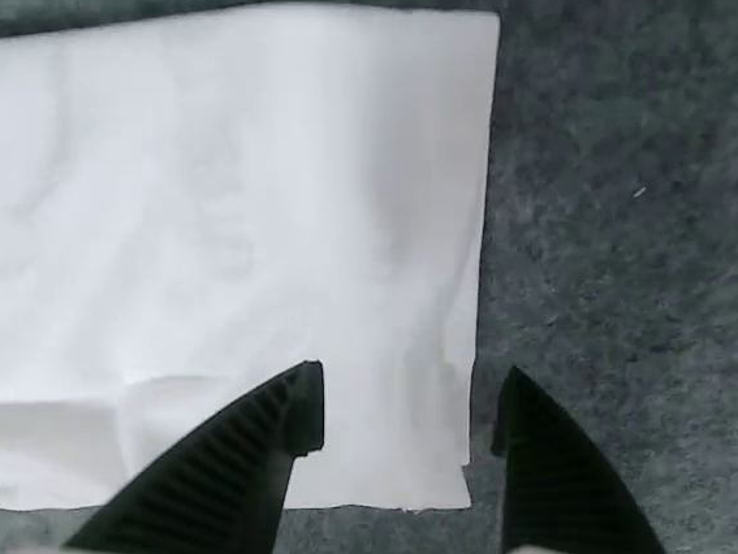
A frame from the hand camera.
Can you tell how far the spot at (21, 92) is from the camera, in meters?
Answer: approx. 0.152 m
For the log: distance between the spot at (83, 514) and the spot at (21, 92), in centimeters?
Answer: approx. 13.9 cm
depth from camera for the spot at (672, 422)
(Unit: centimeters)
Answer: approx. 18.4 cm
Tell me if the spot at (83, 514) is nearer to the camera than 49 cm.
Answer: yes
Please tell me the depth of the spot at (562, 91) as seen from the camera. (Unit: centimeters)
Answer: approx. 15.1 cm
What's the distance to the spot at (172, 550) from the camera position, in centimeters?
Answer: approx. 7.9 cm
